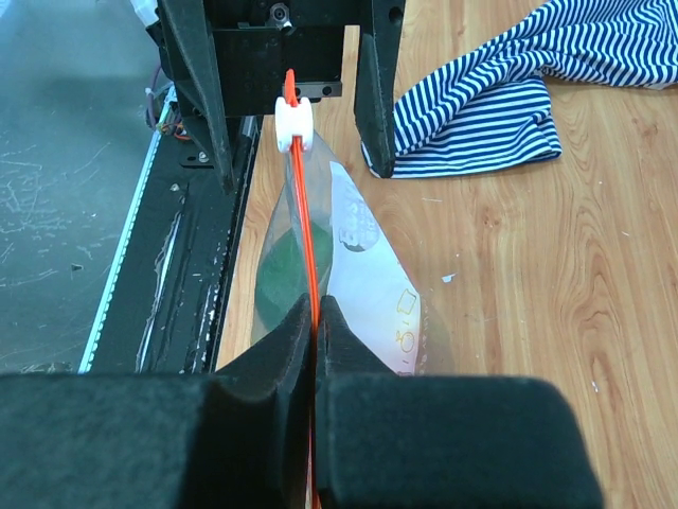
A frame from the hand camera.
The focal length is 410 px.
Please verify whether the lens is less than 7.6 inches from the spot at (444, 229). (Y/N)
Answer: N
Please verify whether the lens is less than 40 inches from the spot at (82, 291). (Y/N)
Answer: Y
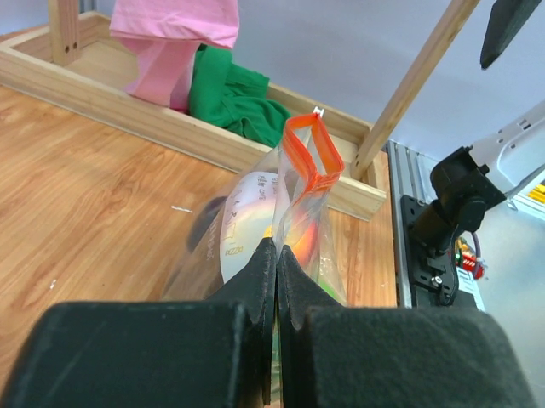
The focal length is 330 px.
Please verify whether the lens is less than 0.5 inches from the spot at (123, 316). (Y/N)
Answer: N
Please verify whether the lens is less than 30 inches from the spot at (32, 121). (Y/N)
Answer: Y
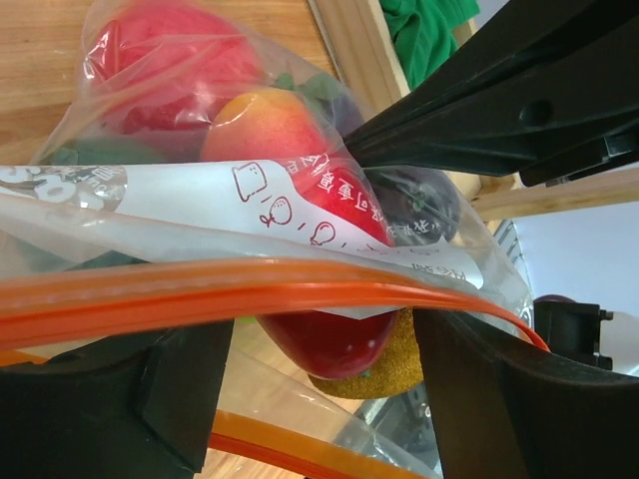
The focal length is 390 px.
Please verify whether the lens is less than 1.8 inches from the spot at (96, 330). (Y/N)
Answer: N
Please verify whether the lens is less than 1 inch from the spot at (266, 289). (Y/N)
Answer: N
